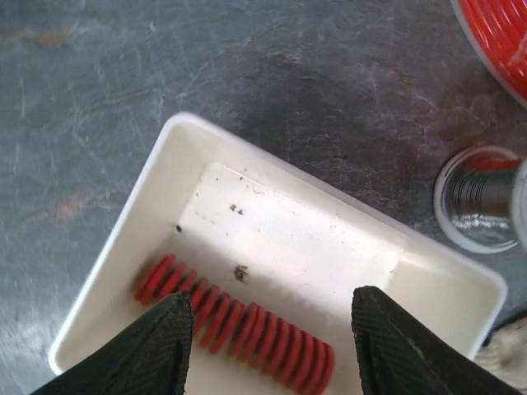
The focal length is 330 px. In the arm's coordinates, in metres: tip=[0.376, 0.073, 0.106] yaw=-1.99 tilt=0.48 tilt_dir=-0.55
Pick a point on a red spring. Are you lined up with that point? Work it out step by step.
Red spring: at (262, 339)
Going straight down, the gripper lands at: (251, 255)
Error right in the picture ≈ 0.005 m
Error up in the picture ≈ -0.039 m
Picture right, in the arm's axes = (cos(yaw), sin(yaw)) = (cos(-1.99), sin(-1.99)) = (-0.407, -0.913)
Picture up, in the arm's axes = (-sin(yaw), cos(yaw)) = (0.913, -0.407)
Move = error right * picture right + error up * picture up = 0.005 * (-0.407, -0.913) + (-0.039) * (0.913, -0.407) = (-0.038, 0.011) m
Goal = tip + move = (0.376, 0.073) + (-0.038, 0.011) = (0.338, 0.084) m
Length of the move = sqrt((-0.038)^2 + 0.011^2) = 0.040 m
Lined up (within 0.02 m)? 0.040 >= 0.02, so no
